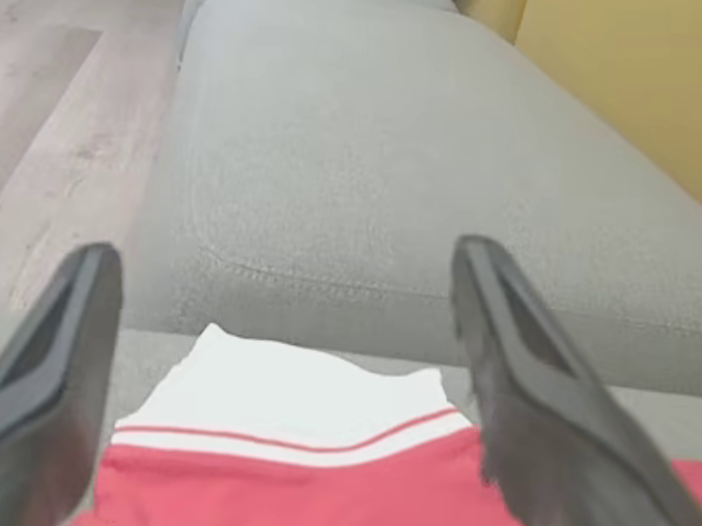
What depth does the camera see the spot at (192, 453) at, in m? Its depth is about 0.348 meters.
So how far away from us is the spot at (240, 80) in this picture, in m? 0.942 meters from the camera.
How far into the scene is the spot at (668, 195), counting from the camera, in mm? Maybe 879 millimeters.
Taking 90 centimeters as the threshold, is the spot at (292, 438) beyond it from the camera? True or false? false
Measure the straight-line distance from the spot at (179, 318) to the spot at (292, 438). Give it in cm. About 25.9 centimeters.
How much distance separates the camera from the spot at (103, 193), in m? Close to 1.412 meters.
